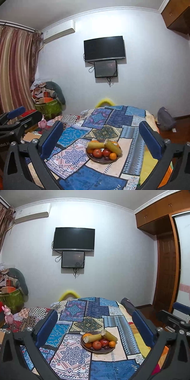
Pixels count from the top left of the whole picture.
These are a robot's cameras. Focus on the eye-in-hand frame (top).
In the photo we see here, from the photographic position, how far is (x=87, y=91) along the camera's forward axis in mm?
1732

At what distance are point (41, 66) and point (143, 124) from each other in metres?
2.431

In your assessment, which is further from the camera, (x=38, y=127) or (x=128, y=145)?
(x=38, y=127)

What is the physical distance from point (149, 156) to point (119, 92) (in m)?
1.333

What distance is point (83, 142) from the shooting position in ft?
1.679

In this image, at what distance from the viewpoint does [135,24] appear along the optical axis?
121.5 centimetres

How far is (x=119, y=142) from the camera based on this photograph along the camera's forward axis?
49.1 centimetres

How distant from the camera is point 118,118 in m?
0.748

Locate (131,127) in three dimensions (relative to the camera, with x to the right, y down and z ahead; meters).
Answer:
(0.269, 0.247, 0.607)

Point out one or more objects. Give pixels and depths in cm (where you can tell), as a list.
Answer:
- grey bag (165, 119): 119.9 cm
- curtain (8, 70)

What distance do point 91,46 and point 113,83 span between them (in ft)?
2.583

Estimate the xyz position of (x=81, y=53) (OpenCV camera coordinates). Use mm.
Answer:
(-277, -807, 1617)

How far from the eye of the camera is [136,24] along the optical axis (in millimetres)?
1214

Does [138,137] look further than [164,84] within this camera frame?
No

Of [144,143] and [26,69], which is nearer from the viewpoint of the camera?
[144,143]

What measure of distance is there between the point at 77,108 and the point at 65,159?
151.4cm

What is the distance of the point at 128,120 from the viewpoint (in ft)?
2.279

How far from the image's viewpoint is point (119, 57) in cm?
139.7
